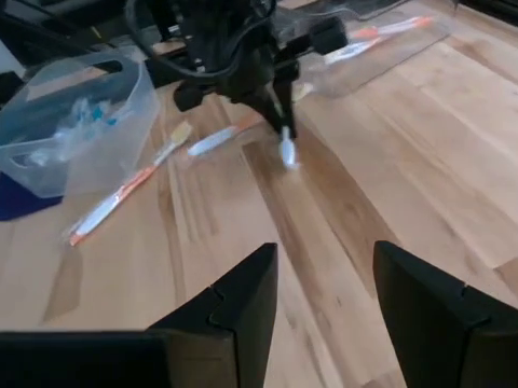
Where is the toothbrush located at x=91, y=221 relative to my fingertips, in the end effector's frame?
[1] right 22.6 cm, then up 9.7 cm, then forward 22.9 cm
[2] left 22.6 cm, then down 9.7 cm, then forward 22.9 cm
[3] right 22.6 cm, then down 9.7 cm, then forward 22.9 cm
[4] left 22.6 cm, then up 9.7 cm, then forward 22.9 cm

[2] left 22.6 cm, then down 9.7 cm, then forward 22.9 cm

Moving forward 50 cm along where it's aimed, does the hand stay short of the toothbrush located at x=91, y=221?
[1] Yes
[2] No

[2] No

